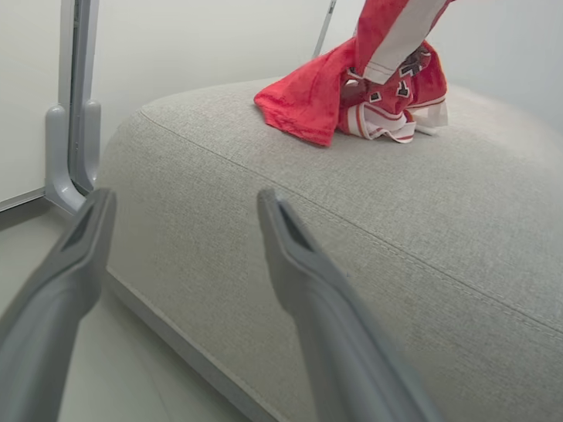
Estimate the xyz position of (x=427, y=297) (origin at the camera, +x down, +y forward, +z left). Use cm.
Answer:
(6.2, 31.0, -10.3)

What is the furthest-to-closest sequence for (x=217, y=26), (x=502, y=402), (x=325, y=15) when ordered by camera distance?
(x=325, y=15), (x=217, y=26), (x=502, y=402)

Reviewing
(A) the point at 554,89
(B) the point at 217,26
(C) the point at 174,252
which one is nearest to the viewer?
(C) the point at 174,252

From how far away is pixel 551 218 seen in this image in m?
0.397

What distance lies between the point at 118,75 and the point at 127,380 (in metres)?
0.538

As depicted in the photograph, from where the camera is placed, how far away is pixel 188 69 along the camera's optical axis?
863 millimetres

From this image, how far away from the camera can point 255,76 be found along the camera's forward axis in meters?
1.168

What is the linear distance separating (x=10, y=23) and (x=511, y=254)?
637 mm

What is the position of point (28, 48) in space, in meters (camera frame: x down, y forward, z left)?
(-0.247, 0.487, 0.379)

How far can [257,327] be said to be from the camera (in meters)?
0.376

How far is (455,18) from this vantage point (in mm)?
1242

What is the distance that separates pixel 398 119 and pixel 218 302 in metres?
0.274

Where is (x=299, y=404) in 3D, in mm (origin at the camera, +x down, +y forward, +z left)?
(180, 381, -14)

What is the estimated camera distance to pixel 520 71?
120.5 centimetres

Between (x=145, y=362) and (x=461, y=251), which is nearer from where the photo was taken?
(x=461, y=251)

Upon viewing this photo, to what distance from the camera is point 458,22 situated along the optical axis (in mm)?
1246

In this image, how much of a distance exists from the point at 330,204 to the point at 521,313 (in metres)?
0.148

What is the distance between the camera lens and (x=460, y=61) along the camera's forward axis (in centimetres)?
127.9

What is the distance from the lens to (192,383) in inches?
20.78

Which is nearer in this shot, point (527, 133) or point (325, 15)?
point (527, 133)

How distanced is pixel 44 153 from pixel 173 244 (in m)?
0.396

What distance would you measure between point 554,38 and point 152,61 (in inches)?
43.17

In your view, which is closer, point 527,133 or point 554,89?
point 527,133
